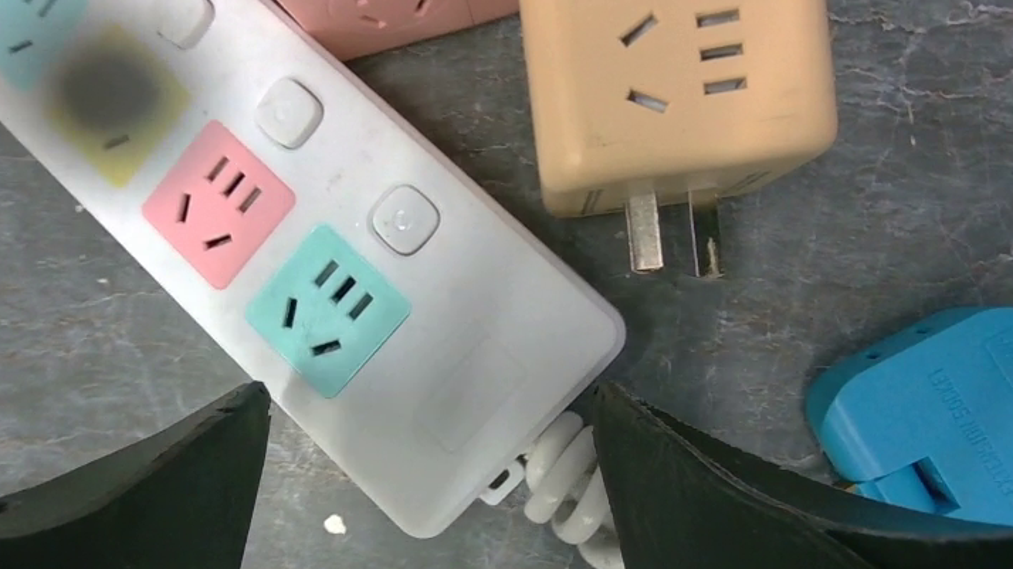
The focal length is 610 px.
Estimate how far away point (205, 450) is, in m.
0.109
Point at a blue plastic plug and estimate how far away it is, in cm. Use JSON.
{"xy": [944, 409], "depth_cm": 14.5}
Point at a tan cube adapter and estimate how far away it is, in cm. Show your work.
Location: (674, 97)
Endpoints: (534, 129), (836, 129)
Span in the image = 836 - 534 = 302 px
Actual span: about 5.6 cm
Depth = focal length * actual span / span in the image = 610 * 5.6 / 302 = 11.3 cm
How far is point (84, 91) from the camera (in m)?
0.168
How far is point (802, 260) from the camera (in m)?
0.165
